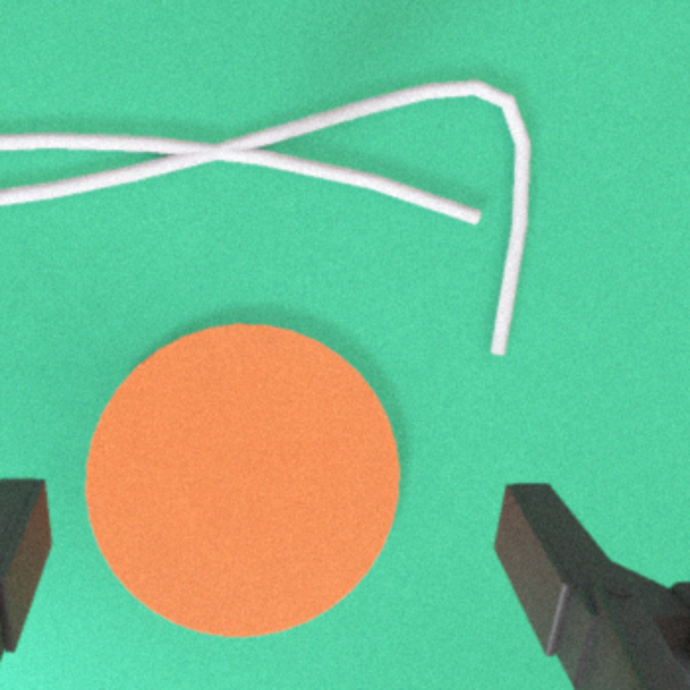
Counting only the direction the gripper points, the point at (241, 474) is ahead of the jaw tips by 6.3cm.
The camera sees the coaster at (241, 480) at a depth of 23.2cm.
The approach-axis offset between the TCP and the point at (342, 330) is 8.6cm.
